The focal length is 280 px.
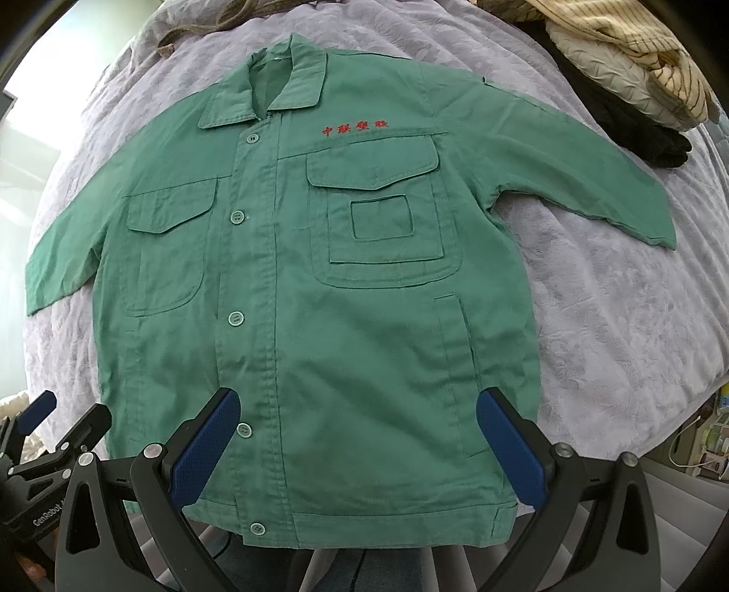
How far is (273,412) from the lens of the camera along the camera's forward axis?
0.698 feet

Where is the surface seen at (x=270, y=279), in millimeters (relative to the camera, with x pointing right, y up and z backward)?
(-77, 26, -237)

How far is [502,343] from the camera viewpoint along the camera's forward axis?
0.200 metres

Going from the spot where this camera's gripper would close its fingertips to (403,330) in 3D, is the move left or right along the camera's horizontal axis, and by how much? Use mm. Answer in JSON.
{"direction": "right", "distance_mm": 33}

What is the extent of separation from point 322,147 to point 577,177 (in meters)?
0.284

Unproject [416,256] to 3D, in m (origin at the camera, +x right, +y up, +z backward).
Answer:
(0.048, 0.043, -0.223)

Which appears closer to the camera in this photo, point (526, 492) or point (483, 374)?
point (526, 492)

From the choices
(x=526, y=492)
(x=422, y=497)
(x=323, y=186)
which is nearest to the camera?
(x=526, y=492)

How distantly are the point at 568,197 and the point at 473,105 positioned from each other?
0.475 ft

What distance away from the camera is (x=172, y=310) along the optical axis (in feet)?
0.767

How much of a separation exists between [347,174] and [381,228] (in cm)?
6.6

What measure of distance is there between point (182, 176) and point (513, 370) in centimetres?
39.3

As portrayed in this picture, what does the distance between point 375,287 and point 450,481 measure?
174mm

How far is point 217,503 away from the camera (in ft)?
0.654

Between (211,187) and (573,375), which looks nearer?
(573,375)

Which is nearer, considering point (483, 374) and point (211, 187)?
point (483, 374)

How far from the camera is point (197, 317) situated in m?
0.231

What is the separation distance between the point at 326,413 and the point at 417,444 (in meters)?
0.076

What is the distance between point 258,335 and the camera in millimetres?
225

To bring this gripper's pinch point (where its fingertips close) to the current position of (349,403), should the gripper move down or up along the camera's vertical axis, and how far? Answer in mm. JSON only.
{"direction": "down", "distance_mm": 36}

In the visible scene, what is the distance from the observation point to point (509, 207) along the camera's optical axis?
0.232 m

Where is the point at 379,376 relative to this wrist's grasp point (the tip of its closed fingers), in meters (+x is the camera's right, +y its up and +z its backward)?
(0.015, -0.015, -0.082)

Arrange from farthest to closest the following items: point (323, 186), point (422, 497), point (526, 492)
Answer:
point (323, 186) → point (422, 497) → point (526, 492)

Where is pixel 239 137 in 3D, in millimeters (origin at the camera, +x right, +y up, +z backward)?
(-141, 204, -267)

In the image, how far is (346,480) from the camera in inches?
7.83

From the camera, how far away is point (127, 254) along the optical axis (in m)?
0.244

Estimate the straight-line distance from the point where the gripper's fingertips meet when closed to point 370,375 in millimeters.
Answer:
85
